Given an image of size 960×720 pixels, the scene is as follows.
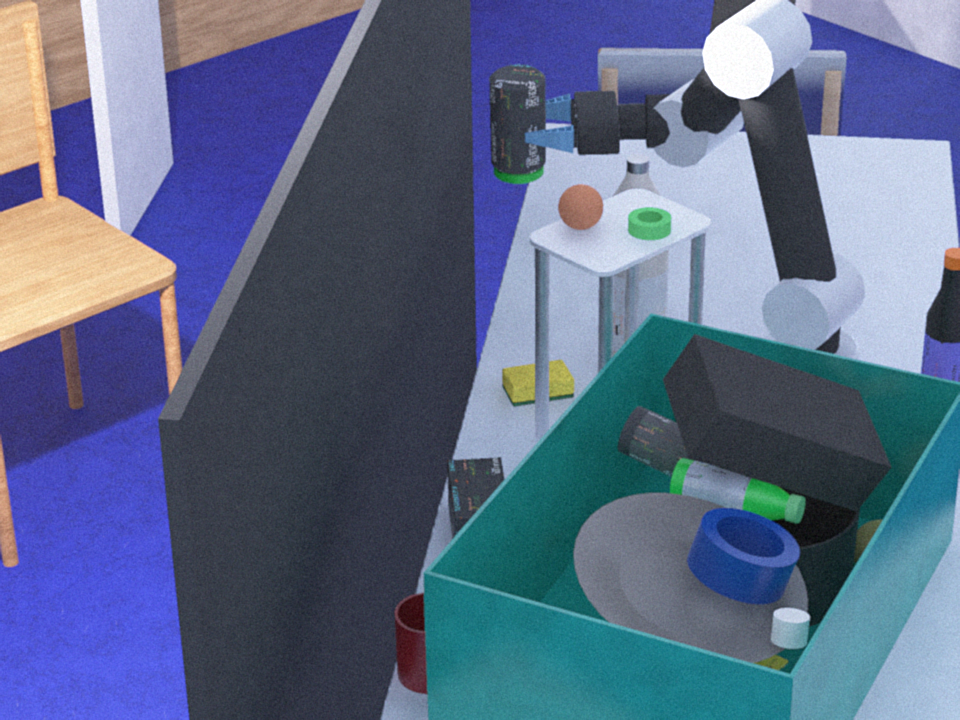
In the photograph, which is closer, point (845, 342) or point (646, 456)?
point (646, 456)

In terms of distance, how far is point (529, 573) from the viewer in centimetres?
257.1

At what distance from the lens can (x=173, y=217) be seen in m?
5.206

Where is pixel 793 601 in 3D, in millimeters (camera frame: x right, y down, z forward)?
(334, 257, 2393)

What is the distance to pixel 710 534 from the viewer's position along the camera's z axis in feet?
7.734

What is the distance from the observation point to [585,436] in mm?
2639

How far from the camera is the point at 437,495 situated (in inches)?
143.99

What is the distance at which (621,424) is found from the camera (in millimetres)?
2745

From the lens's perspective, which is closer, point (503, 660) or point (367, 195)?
point (503, 660)

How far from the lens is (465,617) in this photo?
231.0 centimetres

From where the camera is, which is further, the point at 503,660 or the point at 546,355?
the point at 546,355

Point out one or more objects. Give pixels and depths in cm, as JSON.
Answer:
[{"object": "ball", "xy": [580, 207], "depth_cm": 276.2}, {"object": "sponge", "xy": [525, 383], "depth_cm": 299.5}]

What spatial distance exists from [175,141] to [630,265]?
3019 mm

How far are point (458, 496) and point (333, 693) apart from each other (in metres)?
0.339

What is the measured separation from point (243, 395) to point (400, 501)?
1.044m

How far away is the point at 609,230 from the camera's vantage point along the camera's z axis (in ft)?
9.175

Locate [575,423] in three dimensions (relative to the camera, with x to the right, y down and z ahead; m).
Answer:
(0.110, 0.073, 2.600)

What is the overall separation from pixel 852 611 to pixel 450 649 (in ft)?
1.369
